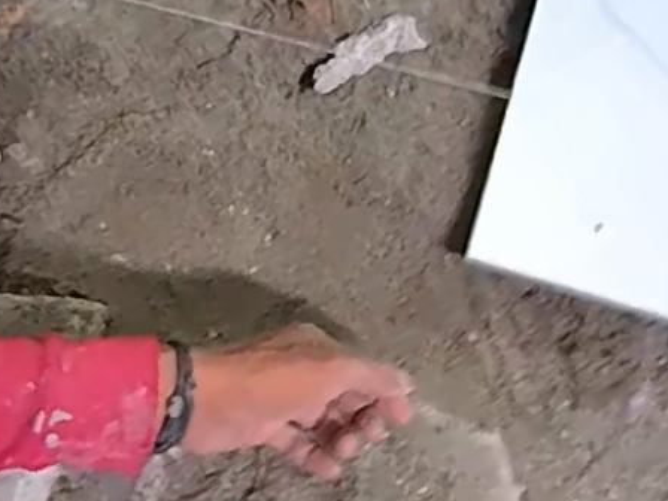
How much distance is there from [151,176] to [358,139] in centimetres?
16.4

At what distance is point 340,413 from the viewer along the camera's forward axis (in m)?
0.522

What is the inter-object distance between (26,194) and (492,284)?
1.198ft

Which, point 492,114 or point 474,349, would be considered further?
point 492,114

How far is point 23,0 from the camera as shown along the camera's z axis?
26.90 inches

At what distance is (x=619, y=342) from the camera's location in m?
0.584

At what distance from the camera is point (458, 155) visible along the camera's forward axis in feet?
2.096

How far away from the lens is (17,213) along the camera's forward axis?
0.640 metres

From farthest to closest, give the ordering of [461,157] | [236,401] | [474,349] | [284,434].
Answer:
[461,157]
[474,349]
[284,434]
[236,401]

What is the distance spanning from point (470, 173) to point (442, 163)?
0.024m

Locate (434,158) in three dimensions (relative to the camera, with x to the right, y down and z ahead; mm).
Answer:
(77, -71, 640)

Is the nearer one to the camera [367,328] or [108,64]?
[367,328]

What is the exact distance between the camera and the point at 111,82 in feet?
2.184

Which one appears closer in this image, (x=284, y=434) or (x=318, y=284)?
(x=284, y=434)

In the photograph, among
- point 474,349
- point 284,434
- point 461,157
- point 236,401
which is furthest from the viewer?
point 461,157

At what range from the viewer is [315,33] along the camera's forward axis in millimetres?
701

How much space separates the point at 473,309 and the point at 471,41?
253 mm

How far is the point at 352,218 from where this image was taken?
0.628 metres

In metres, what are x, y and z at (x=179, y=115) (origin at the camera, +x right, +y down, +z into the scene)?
(-0.121, -0.106, 0.647)

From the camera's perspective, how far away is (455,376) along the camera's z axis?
57.0 centimetres

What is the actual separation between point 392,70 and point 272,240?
0.185m

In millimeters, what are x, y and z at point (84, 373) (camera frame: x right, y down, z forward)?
(-120, 59, 401)

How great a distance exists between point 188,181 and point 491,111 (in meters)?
0.243
